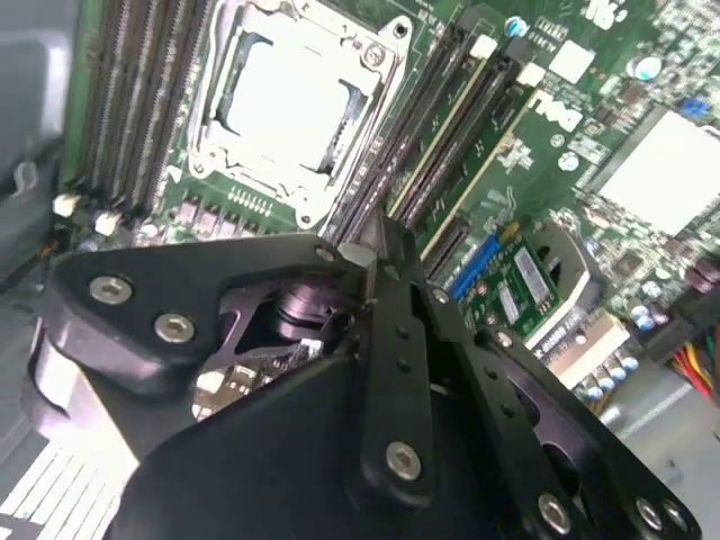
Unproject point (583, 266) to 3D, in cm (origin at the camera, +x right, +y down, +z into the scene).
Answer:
(8.0, -0.1, 15.7)

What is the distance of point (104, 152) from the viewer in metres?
0.207

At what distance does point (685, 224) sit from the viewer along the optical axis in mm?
200

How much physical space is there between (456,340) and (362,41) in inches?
5.03

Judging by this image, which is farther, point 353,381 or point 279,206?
point 279,206

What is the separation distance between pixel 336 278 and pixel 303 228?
115 mm

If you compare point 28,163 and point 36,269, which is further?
point 36,269

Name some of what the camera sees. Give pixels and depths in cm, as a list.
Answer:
- CPU socket (287, 95): 18.4 cm

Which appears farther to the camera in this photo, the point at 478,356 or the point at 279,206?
the point at 279,206

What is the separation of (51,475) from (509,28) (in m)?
0.259

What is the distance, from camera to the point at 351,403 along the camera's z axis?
7.6cm

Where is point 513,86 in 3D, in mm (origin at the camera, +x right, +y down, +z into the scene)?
(61, -71, 174)

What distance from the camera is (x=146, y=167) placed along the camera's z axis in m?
0.211

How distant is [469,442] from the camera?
0.081 metres

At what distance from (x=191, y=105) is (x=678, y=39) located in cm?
20.0

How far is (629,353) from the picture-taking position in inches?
9.75

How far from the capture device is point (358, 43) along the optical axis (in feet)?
0.574

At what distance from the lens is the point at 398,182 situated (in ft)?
0.681
